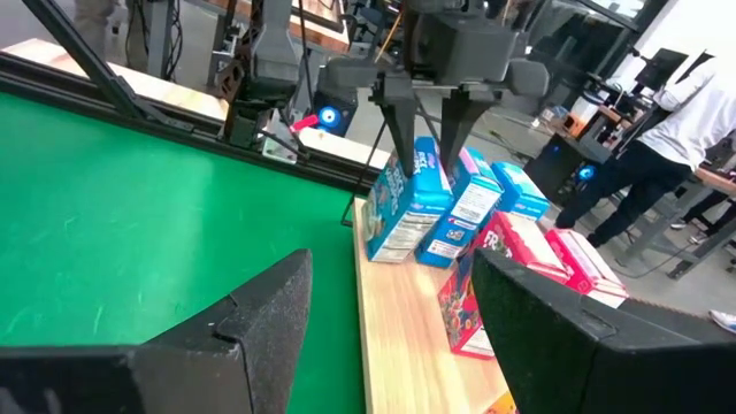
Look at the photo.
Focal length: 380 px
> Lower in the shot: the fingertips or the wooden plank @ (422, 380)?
In the shot, the wooden plank @ (422, 380) appears lower than the fingertips.
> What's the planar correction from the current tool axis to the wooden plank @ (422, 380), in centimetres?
Shift 3.6cm to the right and 19.1cm down.
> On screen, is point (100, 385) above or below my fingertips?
In the photo, point (100, 385) is below the fingertips.
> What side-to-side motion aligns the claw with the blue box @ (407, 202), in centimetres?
Around 2.6cm to the right.
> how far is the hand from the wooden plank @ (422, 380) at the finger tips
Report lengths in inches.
Looks like 9.5in.
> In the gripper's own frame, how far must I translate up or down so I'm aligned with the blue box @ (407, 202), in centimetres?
It's 6.1cm down in the gripper's frame.
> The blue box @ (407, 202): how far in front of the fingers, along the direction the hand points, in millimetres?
I'd say 223mm.
